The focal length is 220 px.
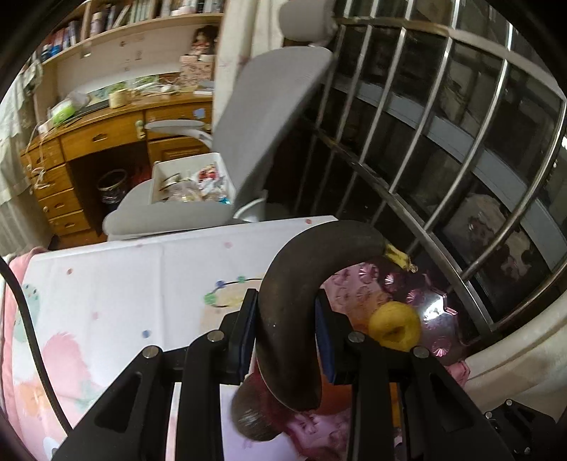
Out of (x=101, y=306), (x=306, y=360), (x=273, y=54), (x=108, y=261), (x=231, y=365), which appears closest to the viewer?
(x=231, y=365)

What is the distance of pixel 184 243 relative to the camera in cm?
31.7

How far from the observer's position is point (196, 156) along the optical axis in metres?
0.695

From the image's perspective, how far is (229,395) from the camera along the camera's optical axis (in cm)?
18.8

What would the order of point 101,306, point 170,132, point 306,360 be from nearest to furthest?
point 306,360
point 101,306
point 170,132

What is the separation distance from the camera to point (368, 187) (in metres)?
0.475

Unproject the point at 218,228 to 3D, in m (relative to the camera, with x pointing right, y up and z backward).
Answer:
(-0.104, 0.019, -0.349)

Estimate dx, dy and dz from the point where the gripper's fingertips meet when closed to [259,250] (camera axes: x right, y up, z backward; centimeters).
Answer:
(-3.5, 1.9, -20.3)

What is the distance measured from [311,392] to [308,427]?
102 millimetres

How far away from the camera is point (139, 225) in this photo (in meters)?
0.297

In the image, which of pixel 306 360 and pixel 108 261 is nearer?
pixel 306 360

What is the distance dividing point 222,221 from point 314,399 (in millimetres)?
319

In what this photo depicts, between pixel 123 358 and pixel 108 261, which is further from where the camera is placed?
pixel 108 261

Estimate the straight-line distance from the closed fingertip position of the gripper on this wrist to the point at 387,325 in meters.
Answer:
0.160

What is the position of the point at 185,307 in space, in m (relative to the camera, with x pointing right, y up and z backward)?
(-0.124, -0.085, -0.250)

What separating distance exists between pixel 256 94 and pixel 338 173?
31.1cm

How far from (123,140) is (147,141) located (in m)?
0.123

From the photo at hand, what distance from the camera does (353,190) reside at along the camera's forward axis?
1.741 ft

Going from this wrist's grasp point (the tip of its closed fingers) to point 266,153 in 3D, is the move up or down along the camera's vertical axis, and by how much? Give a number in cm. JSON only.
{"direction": "up", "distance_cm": 19.8}

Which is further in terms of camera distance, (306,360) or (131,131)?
(131,131)

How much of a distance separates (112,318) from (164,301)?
0.085 m

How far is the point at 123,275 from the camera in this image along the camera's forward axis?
25.7 centimetres

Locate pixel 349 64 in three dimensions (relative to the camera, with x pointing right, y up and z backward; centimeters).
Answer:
(18.2, 47.2, -42.3)

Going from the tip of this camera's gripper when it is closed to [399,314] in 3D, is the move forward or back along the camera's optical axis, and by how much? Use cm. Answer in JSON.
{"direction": "forward", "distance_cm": 8.4}

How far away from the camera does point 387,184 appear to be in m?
0.428

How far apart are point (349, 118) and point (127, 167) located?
4.548 feet

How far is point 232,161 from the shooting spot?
1.774 feet
